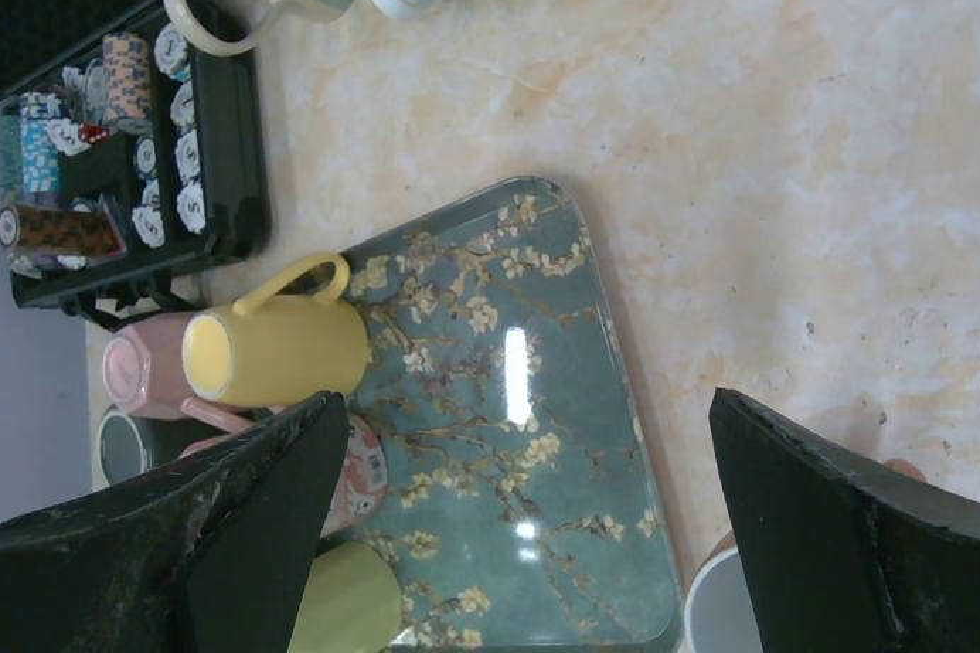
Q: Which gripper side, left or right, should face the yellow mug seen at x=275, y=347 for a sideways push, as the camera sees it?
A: left
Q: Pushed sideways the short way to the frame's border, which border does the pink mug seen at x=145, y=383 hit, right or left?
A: left
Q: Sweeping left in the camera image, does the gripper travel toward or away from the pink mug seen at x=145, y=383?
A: toward
